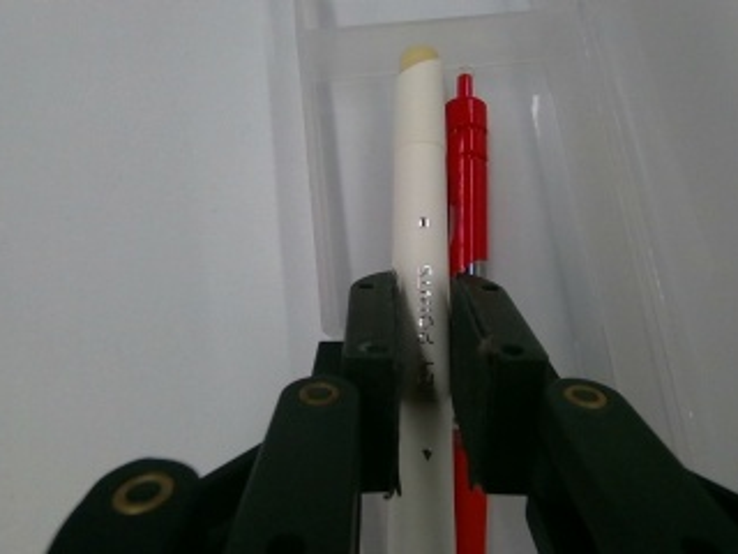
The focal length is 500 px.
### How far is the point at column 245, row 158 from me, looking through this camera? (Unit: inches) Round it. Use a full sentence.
The camera sees the point at column 245, row 158 at a depth of 5 inches.

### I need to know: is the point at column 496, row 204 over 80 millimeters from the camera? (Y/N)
Y

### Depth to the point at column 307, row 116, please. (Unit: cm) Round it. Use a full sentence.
The depth of the point at column 307, row 116 is 14 centimeters.

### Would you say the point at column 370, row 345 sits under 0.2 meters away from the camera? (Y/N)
Y

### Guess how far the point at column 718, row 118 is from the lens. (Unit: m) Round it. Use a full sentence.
The point at column 718, row 118 appears at a camera distance of 0.14 meters.

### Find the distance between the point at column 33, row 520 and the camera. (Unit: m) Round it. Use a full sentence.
The point at column 33, row 520 sits 0.12 meters from the camera.

